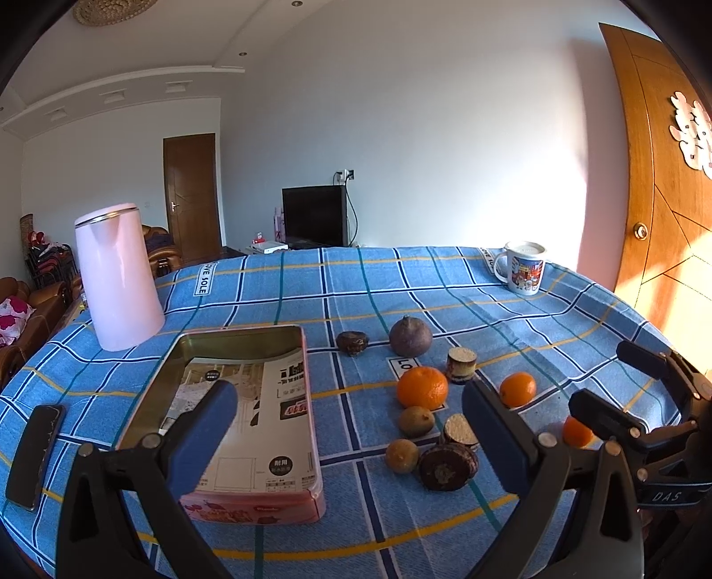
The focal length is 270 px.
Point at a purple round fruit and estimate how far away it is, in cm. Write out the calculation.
Pixel: (410, 336)
Opposite edges: (395, 353), (425, 322)
Apparent size = sqrt((425 - 395)^2 + (353 - 322)^2) = 43 px
Actual size: about 5.0 cm
Distance from the camera = focal length * actual size / apparent size = 270 * 5.0 / 43 = 31.4 cm
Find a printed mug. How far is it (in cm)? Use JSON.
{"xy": [525, 267], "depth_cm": 45.9}
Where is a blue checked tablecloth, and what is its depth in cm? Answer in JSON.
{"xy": [401, 285], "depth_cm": 50.4}
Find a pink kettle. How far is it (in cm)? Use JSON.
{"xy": [117, 276], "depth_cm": 28.8}
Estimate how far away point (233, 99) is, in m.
2.823
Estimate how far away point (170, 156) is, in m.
3.026
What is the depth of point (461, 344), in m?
0.329
